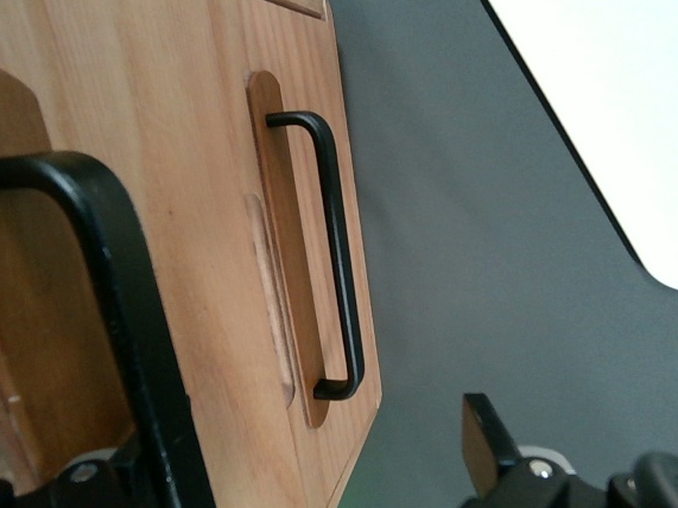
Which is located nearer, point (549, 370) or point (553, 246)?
point (553, 246)

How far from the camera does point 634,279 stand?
0.314 meters

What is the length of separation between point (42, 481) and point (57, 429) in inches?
0.48

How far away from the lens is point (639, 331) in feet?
1.061

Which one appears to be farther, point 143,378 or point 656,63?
point 656,63

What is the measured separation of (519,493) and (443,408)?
13.26 inches

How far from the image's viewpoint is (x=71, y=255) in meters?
0.124

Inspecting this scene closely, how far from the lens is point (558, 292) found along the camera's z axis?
0.335 metres

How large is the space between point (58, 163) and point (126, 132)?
5.4cm

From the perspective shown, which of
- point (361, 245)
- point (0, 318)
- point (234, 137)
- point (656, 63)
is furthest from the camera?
point (361, 245)

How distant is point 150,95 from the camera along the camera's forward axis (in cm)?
15.9

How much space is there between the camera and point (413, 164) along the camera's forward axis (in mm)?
344

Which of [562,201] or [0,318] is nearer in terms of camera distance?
[0,318]

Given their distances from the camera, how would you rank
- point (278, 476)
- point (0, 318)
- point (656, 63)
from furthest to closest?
point (656, 63), point (278, 476), point (0, 318)

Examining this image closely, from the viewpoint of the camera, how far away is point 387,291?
387 millimetres

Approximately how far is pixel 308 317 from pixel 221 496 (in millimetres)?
105

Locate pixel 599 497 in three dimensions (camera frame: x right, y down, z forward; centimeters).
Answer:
(5.4, 5.0, 9.3)

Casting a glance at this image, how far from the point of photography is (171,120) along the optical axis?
0.552ft

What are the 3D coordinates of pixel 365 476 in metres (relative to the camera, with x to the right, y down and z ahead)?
(0.027, 0.225, 0.464)

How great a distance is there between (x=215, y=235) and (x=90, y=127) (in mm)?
69

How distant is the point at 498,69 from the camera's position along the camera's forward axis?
0.991 feet

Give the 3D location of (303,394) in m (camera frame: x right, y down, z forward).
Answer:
(-0.020, 0.081, 0.267)

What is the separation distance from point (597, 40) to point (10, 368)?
1.090 ft
